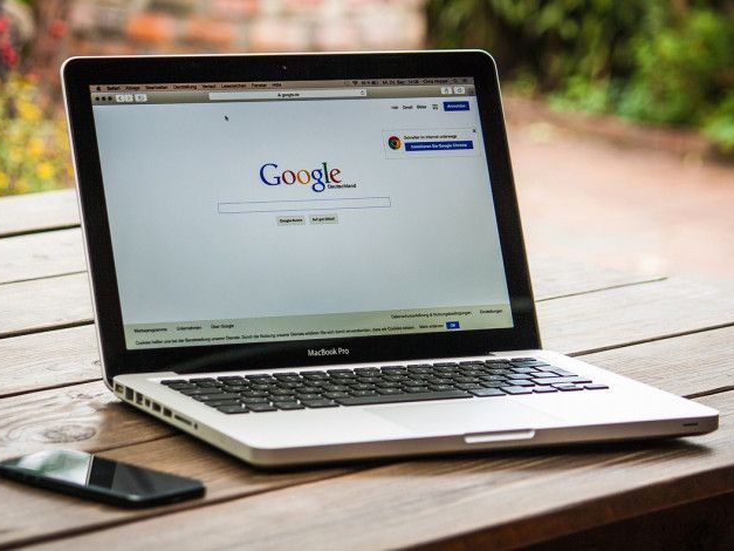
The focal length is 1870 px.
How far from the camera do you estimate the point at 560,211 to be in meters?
8.37

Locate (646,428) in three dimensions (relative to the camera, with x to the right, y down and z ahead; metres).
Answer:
(0.25, 0.14, 1.66)

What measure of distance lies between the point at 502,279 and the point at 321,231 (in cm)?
22

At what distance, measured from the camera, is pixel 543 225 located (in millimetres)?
7955

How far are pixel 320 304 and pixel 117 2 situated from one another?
767 centimetres

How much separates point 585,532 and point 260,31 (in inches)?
312

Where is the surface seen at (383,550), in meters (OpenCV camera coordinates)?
(0.01, 0.19, 1.32)

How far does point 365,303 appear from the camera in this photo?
79.9 inches

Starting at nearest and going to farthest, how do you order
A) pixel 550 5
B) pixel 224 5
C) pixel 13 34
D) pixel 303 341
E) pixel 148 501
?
pixel 148 501 < pixel 303 341 < pixel 13 34 < pixel 224 5 < pixel 550 5

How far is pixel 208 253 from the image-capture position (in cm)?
198

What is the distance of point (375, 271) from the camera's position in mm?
2048

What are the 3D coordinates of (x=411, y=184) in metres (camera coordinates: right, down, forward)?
(0.05, -0.10, 2.09)

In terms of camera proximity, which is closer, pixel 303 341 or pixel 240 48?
pixel 303 341

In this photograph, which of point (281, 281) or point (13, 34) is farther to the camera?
point (13, 34)

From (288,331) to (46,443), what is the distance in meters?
0.36

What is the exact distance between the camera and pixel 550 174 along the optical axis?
9.65 m

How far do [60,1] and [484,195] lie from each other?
22.0 ft

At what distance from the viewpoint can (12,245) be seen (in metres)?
2.95

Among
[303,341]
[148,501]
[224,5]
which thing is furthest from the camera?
[224,5]

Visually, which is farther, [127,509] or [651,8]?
[651,8]

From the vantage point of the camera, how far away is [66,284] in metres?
2.65

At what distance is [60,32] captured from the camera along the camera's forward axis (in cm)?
770

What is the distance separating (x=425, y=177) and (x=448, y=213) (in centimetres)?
5
